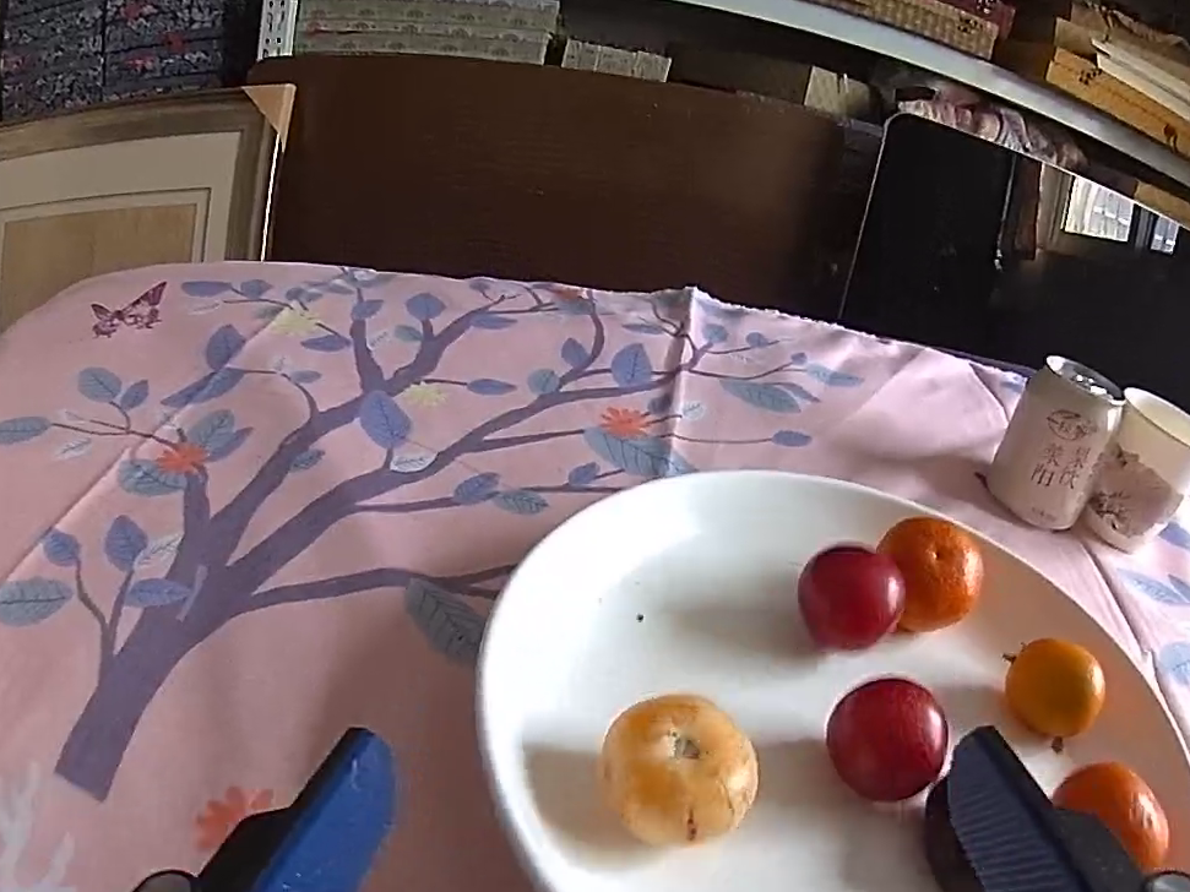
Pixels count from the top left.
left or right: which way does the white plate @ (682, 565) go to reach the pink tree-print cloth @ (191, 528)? left
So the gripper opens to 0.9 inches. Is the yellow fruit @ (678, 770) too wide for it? yes
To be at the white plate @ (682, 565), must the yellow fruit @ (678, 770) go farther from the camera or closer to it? farther
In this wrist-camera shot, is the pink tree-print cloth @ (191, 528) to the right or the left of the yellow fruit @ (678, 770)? left
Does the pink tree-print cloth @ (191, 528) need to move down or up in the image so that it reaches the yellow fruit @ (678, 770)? down
